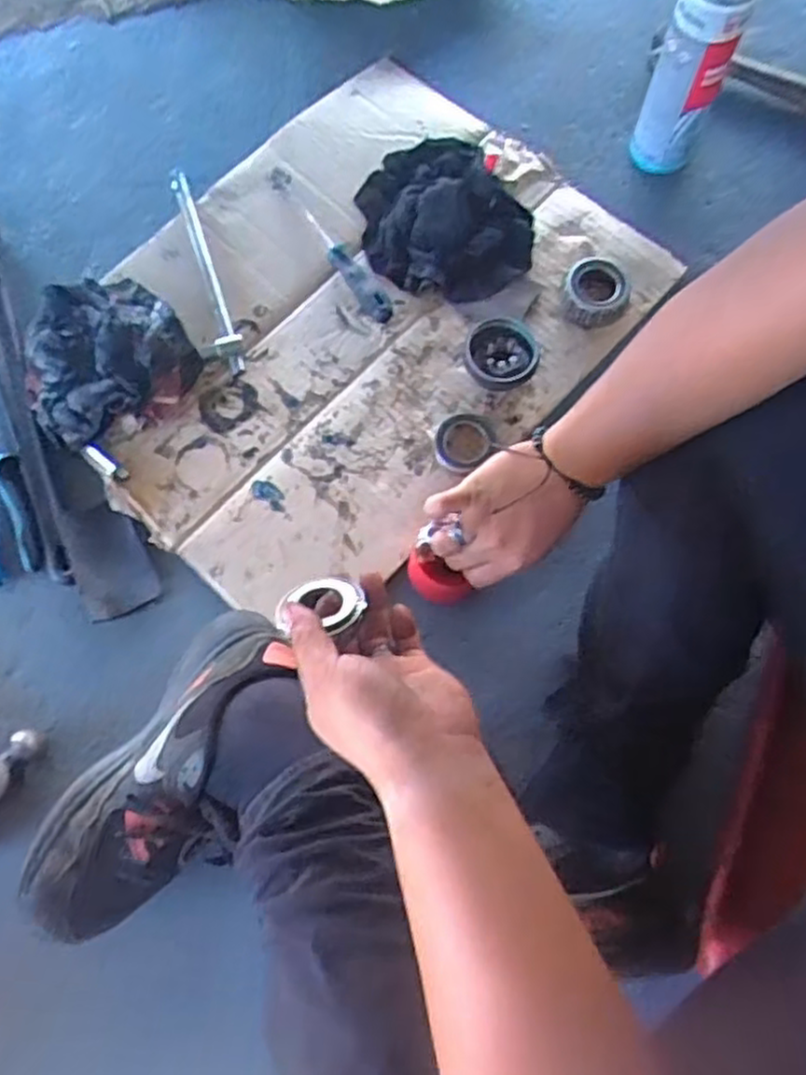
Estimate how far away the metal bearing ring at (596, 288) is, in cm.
74.6
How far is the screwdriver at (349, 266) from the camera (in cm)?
76.4
